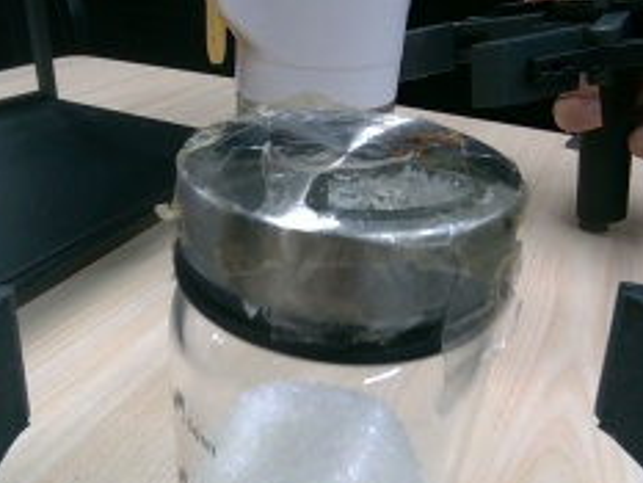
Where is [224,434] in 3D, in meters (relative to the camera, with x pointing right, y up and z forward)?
(-0.015, -0.029, 0.088)

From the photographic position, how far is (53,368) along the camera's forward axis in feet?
0.608

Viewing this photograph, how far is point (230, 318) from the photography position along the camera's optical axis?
0.079m

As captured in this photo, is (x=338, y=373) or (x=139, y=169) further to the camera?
(x=139, y=169)

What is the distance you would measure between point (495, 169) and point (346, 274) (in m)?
0.030

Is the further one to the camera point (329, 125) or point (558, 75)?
point (558, 75)

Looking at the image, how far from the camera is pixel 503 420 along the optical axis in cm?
18.6

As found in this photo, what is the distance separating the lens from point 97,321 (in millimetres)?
211

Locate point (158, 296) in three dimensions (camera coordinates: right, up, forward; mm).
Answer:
(-64, -22, 230)

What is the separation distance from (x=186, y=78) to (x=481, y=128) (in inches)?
10.59

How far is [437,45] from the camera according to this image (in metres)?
0.296

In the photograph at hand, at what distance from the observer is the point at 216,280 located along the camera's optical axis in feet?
0.258

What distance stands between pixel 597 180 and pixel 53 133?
0.309 m

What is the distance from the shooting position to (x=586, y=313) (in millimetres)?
247

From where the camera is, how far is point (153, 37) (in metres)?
1.265

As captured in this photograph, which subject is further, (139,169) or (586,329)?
(139,169)

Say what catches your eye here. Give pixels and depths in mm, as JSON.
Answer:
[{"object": "shaker", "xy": [346, 277], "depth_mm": 71}, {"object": "jar", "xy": [349, 205], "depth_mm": 74}]

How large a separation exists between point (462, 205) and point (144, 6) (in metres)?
1.327
